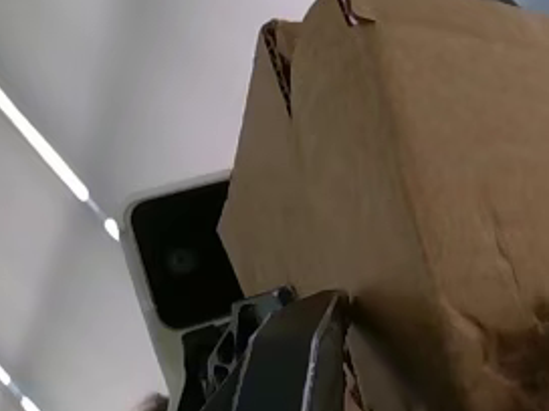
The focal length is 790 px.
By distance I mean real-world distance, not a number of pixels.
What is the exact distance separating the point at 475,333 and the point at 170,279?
152 millimetres

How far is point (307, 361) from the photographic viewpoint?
77 mm

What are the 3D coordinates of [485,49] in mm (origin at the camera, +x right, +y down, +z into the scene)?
(30, -23, 112)

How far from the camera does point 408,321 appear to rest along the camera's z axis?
0.10m

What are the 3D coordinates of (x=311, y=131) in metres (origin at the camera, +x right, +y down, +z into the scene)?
(0.006, -0.011, 0.117)

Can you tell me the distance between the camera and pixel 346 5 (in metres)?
0.10

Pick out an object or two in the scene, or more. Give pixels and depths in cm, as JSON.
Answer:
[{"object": "box", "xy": [477, 184], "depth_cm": 10.1}]

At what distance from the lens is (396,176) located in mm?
97

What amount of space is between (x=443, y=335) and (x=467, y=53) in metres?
0.04

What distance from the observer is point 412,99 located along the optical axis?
0.333ft

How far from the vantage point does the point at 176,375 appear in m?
0.23

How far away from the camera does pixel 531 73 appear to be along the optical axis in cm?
11.6

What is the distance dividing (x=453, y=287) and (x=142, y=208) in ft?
0.50

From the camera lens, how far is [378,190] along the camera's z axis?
0.10 m

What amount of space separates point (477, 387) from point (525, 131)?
4.1cm
